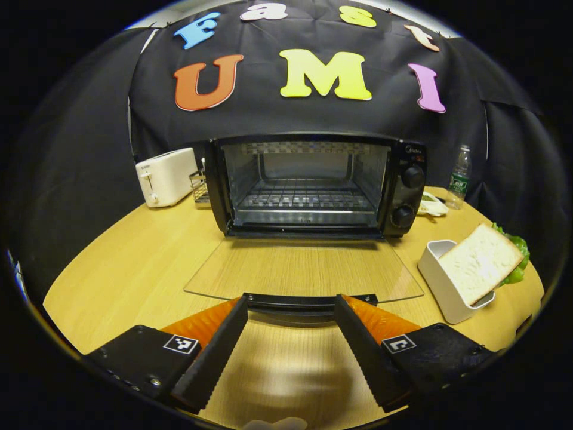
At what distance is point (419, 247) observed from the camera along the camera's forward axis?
0.268 metres

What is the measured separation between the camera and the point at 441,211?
0.353 m

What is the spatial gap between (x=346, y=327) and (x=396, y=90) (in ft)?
2.642

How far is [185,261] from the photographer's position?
10.54 inches

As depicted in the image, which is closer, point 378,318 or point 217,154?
point 378,318

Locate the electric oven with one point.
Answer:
(313, 186)

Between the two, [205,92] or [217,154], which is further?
[205,92]

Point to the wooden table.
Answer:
[122,263]

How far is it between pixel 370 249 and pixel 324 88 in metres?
0.602

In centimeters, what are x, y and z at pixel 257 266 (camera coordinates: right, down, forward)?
(-4.2, 8.3, 26.0)

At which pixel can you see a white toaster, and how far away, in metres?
(167, 176), 0.417 metres

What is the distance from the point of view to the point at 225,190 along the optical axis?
0.276 metres

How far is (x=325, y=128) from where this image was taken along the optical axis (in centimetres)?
57.1

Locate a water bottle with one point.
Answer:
(459,177)

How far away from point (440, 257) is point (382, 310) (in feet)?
0.680

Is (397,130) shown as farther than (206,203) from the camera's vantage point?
Yes

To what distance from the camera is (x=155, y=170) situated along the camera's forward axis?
38.8 cm

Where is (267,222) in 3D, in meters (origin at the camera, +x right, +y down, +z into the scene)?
(-0.031, 0.014, 0.312)

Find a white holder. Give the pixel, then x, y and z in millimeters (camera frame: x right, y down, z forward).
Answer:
[441,280], at (186, 89, 159)

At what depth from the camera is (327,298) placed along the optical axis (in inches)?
6.56

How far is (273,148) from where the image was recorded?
23.6 cm
